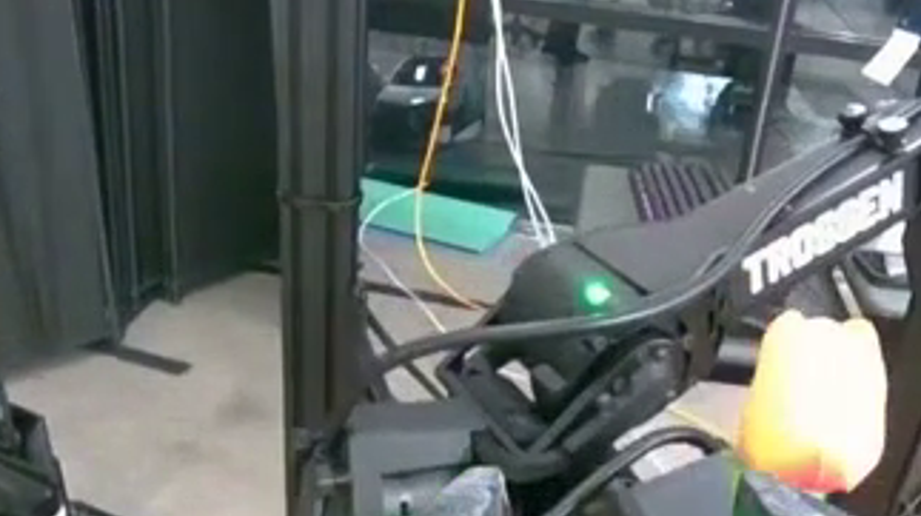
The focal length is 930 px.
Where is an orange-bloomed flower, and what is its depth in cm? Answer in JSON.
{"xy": [814, 391], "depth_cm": 23.5}
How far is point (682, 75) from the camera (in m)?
3.458
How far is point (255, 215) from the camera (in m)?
2.960
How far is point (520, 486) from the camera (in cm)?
35.5
